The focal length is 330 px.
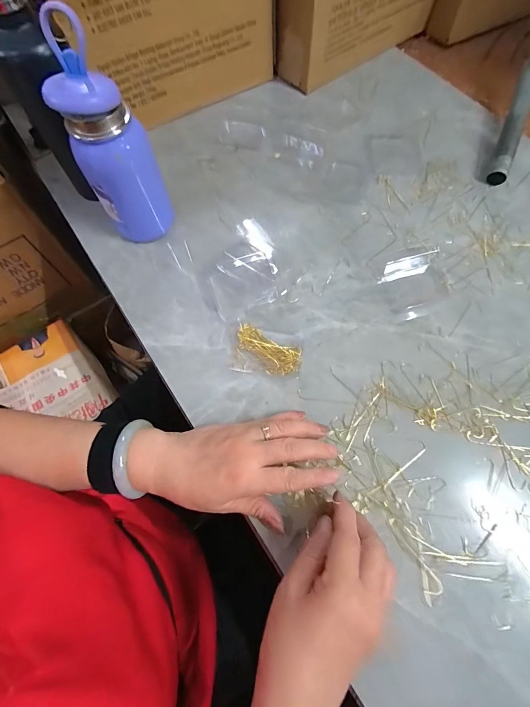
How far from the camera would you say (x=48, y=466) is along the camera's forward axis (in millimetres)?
280

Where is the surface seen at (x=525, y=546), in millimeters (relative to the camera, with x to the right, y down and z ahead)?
(228, 168, 292)

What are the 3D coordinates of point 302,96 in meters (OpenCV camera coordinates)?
(0.059, -0.398, 0.518)

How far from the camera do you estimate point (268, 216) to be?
0.429m

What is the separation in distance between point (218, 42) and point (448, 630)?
27.83 inches

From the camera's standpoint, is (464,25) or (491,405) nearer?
(491,405)

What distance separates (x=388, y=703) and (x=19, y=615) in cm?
27.1

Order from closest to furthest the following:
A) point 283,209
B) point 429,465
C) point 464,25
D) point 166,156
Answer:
point 429,465, point 283,209, point 166,156, point 464,25

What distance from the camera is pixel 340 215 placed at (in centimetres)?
43.3

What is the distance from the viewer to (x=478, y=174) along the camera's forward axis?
45.2 centimetres

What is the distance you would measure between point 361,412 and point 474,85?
62.5 cm

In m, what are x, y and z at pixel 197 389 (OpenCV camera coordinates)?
(-0.070, 0.037, 0.346)

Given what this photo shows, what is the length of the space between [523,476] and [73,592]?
1.254 ft

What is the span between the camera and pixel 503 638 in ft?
0.879

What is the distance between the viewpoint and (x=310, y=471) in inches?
10.95

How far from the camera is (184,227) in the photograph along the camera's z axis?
1.398 feet

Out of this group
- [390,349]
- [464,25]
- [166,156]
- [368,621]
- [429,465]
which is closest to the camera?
[368,621]

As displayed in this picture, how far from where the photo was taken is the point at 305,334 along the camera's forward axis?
1.206 ft

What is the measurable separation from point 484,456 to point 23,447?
0.416m

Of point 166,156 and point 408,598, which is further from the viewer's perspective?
point 166,156

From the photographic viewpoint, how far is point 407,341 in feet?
1.199

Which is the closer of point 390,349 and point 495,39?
point 390,349

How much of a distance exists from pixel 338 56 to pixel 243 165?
24.3 centimetres
